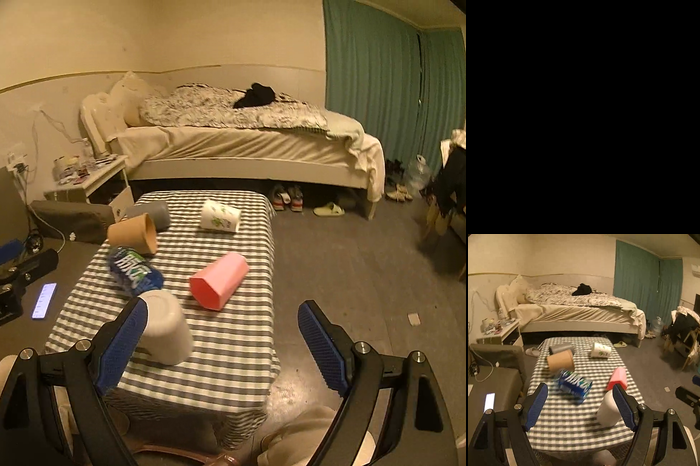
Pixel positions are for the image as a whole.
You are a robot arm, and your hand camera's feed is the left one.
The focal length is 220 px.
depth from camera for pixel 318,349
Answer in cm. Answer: Roughly 8 centimeters from the viewpoint.
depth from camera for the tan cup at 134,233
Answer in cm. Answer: Roughly 40 centimeters from the viewpoint.
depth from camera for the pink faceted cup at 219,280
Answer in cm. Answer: Roughly 32 centimeters from the viewpoint.
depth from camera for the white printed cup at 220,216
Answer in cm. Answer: Roughly 47 centimeters from the viewpoint.
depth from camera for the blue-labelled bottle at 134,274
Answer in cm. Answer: Roughly 32 centimeters from the viewpoint.
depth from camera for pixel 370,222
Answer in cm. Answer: Roughly 140 centimeters from the viewpoint.
